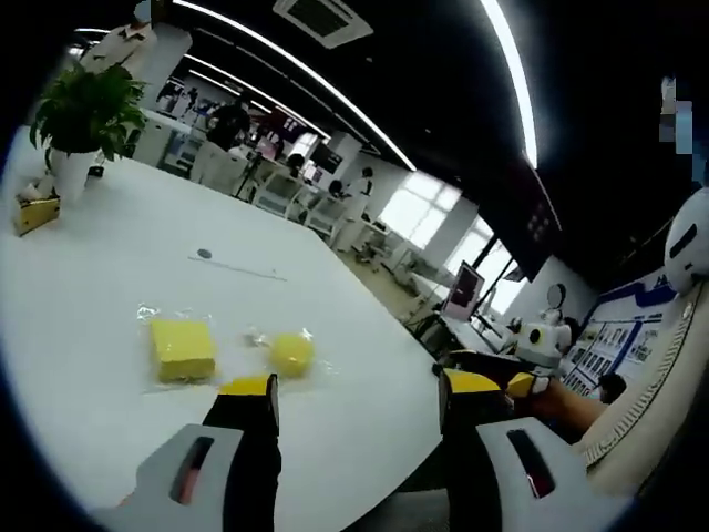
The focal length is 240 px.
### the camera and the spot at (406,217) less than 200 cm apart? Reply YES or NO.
NO

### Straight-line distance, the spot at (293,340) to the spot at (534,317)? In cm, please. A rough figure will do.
Best guess: 474 cm.

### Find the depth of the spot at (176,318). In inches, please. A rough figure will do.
The spot at (176,318) sits about 11 in away.

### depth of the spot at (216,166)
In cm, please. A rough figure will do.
Roughly 224 cm from the viewpoint.

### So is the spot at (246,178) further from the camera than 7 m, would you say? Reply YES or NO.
NO

